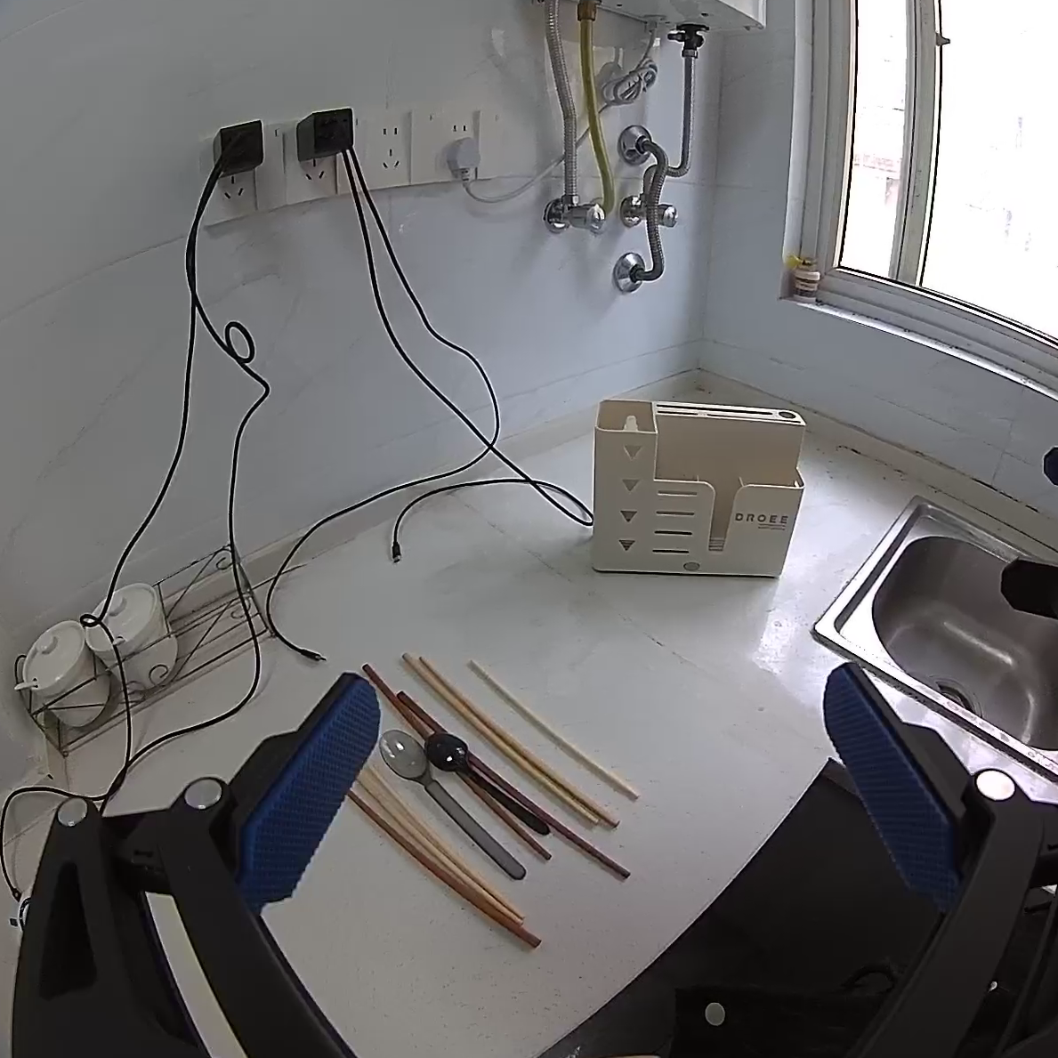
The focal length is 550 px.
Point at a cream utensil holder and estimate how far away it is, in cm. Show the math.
Position in the image: (692, 500)
Edges: (593, 485), (803, 492)
Span in the image = √((803 - 593)² + (492 - 485)²) = 210 px
Real span ≈ 20.9 cm
Depth = focal length × real span / span in the image = 550 × 20.9 / 210 = 54.7 cm
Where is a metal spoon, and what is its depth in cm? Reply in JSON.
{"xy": [401, 753], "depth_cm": 38.8}
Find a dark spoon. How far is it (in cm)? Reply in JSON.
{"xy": [448, 750], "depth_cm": 39.4}
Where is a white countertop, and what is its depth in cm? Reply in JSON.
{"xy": [682, 668], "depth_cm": 48.4}
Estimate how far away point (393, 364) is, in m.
0.591
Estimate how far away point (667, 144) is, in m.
0.706
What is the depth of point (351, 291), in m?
0.508
